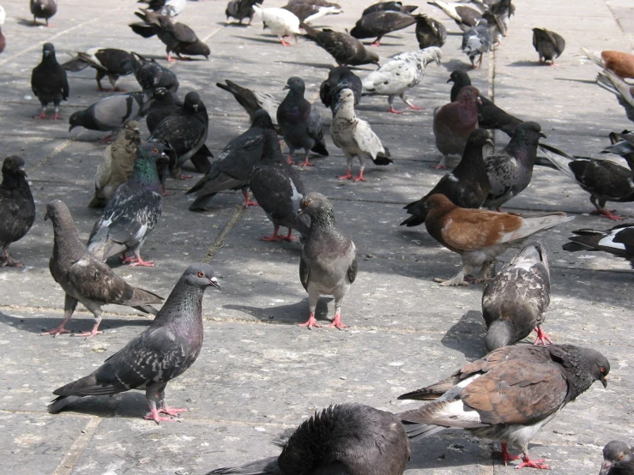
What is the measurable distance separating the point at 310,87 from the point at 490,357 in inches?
332

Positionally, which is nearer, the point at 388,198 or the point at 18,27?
the point at 388,198

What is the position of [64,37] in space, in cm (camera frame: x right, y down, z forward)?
(-407, -323, 1495)

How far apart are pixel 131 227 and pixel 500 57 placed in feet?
32.2

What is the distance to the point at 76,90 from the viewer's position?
40.2 ft

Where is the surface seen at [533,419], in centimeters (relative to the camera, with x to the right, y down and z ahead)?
(103, 87, 442)

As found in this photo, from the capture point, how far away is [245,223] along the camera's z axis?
8.13 m

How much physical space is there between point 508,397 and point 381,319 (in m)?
1.88

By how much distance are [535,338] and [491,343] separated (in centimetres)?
76

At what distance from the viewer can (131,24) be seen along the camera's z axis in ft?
46.4

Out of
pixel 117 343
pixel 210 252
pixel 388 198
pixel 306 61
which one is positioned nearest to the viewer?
pixel 117 343

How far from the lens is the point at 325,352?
18.6 ft

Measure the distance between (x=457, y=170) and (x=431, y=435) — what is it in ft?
11.9

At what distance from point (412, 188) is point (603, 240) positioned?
2400 millimetres

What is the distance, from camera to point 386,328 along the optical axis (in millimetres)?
6062

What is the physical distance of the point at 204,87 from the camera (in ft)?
40.9

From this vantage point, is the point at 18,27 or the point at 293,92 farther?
the point at 18,27

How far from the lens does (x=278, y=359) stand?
5543 millimetres

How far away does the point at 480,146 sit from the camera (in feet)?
26.1

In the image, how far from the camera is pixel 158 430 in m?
4.69

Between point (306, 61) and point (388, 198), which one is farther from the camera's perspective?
point (306, 61)

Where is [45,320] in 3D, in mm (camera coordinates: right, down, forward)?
(-1764, 537, 6012)

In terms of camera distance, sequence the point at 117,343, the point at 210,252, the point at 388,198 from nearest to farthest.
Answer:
the point at 117,343, the point at 210,252, the point at 388,198
